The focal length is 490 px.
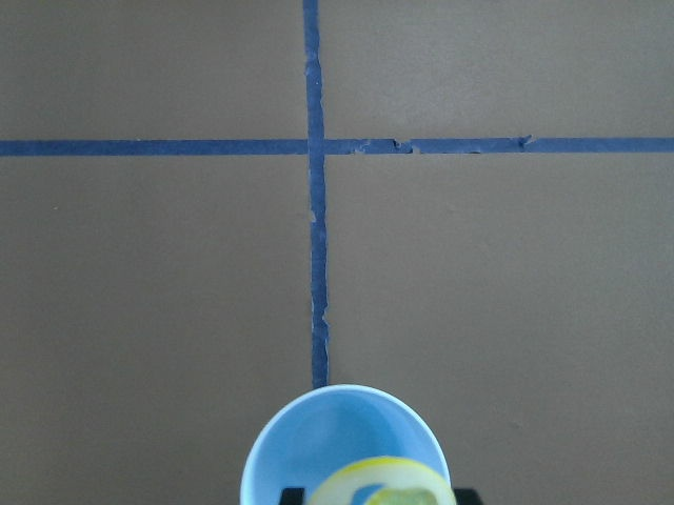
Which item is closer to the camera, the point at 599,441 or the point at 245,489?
the point at 245,489

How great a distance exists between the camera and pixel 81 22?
300 mm

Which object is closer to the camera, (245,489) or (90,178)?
(245,489)

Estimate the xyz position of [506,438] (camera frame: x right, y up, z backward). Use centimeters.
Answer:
(9.1, -10.2, -26.4)

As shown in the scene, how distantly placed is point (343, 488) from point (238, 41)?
26.3cm

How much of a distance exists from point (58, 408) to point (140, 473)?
5.5 centimetres

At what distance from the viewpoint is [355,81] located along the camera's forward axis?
0.302 m

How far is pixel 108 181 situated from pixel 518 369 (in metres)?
0.256

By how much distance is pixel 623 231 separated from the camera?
29.2cm

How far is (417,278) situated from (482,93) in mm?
126

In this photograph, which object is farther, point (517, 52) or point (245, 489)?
point (517, 52)

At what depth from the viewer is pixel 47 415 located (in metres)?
0.253

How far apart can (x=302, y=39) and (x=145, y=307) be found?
18.8 cm

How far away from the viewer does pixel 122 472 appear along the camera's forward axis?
0.249 m

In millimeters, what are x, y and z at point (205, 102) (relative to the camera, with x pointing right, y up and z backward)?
(-80, 90, -294)

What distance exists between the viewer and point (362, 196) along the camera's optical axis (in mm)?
287

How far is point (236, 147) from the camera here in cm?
28.9

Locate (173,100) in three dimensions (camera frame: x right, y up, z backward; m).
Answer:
(-0.099, 0.091, -0.293)

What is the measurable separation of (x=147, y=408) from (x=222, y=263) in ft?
0.281

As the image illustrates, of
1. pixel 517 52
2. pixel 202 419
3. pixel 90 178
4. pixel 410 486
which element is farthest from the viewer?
pixel 517 52

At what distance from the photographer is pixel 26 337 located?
0.855 feet

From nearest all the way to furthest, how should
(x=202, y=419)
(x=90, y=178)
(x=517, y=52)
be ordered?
(x=202, y=419), (x=90, y=178), (x=517, y=52)

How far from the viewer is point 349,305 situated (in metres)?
0.274
